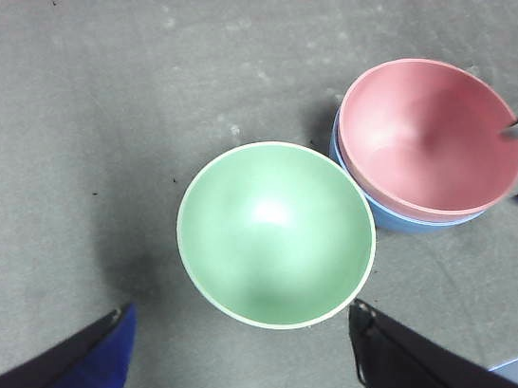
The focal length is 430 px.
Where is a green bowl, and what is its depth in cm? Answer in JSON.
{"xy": [277, 232], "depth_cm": 39.2}
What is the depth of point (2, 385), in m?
0.08
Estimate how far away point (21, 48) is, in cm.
45.2
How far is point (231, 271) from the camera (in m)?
0.36
